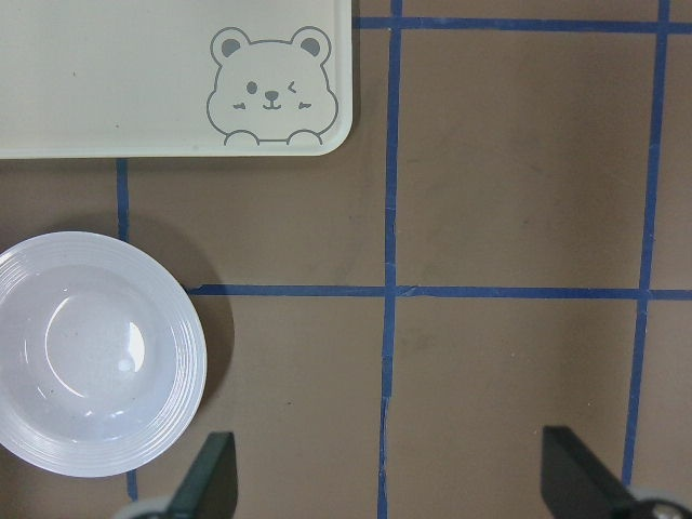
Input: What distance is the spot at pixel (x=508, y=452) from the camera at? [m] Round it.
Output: 0.49 m.
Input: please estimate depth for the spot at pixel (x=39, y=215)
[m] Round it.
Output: 0.46 m.
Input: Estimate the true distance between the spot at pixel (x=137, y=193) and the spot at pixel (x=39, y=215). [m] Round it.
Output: 0.09 m.
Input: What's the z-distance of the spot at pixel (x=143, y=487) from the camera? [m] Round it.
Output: 0.49 m.
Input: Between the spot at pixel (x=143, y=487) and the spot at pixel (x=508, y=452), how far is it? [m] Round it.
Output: 0.36 m.
